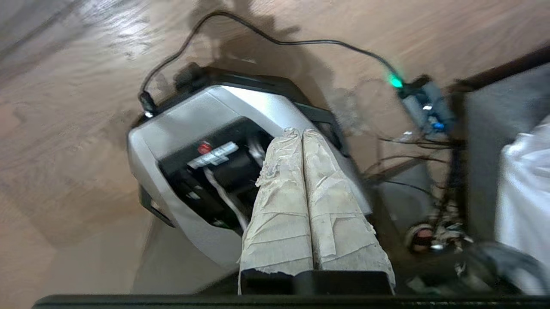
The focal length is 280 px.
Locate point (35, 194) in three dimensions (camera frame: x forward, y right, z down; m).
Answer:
(1.044, -0.910, 0.153)

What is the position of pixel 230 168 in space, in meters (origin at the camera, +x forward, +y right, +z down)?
(0.744, -0.119, 0.038)

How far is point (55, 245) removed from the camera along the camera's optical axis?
124.0cm

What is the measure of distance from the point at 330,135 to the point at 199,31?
437 millimetres

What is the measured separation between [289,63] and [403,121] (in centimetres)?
44.9

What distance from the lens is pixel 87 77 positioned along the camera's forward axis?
0.777 metres

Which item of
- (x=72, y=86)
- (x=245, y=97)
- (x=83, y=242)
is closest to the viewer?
(x=245, y=97)

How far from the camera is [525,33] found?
77.9 centimetres

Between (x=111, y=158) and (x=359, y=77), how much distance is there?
0.873 m

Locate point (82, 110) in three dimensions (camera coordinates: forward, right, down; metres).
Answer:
(0.841, -0.588, -0.136)

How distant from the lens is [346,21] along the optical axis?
2.389 ft

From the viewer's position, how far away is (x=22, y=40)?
70.8cm

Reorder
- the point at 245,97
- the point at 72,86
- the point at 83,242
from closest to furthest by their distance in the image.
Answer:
the point at 245,97, the point at 72,86, the point at 83,242

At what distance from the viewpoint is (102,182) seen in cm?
103.1

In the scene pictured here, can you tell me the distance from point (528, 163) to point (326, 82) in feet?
1.735

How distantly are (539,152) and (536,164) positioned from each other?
0.028 metres

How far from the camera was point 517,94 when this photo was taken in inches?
27.34

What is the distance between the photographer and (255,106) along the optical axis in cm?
59.0

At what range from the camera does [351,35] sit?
0.753 meters

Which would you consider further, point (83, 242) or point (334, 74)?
point (83, 242)

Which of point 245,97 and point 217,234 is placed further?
point 217,234

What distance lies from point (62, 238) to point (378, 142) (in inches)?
55.25

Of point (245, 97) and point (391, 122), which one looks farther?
point (391, 122)
